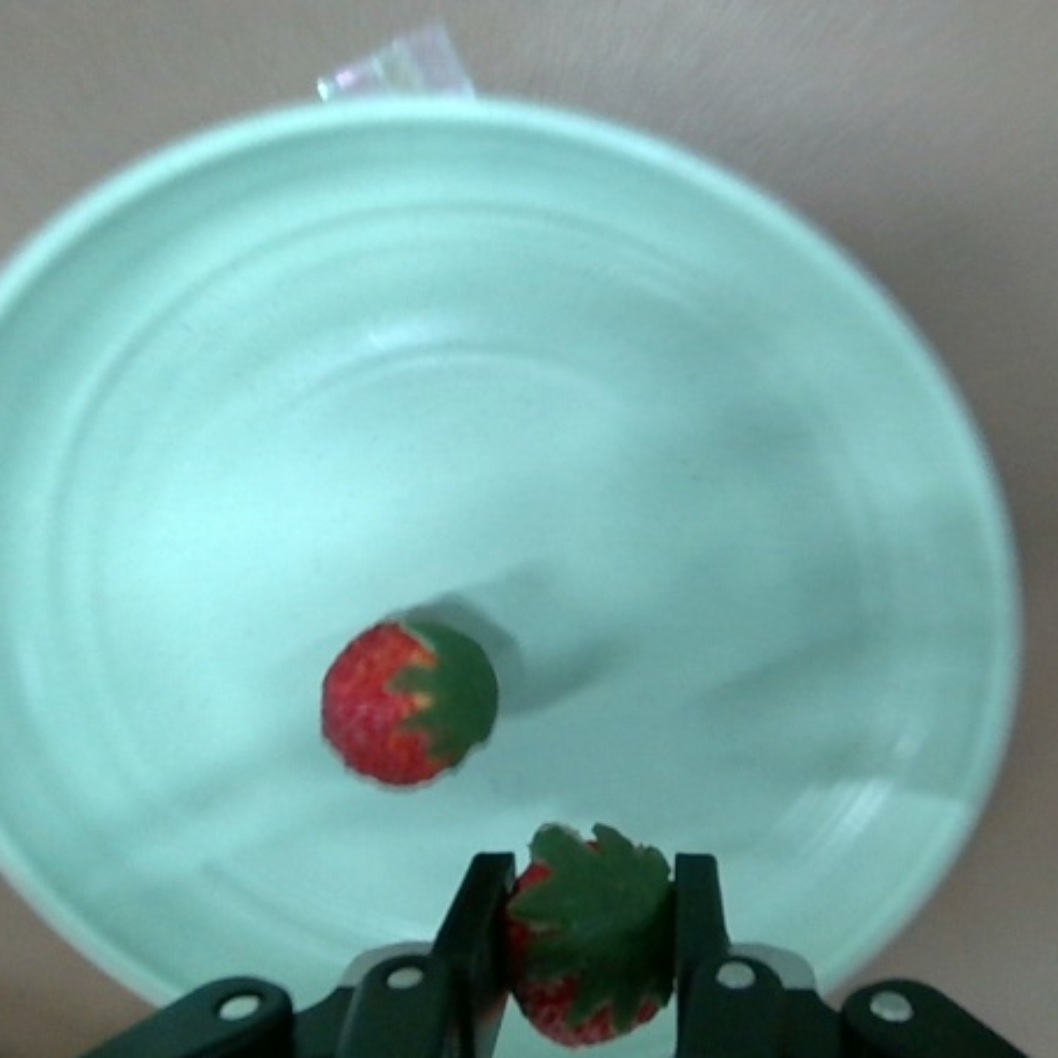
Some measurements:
(1) To get the strawberry at (583, 926) over to the plate at (875, 418), would it have to go right or left in the image?
Solution: Right.
(2) Does the strawberry at (583, 926) measure less than 5.4 centimeters in width?
Solution: Yep.
(3) Which way, up or down in the image, would the strawberry at (583, 926) have to slide to end up at the plate at (875, 418)?
Solution: Up.
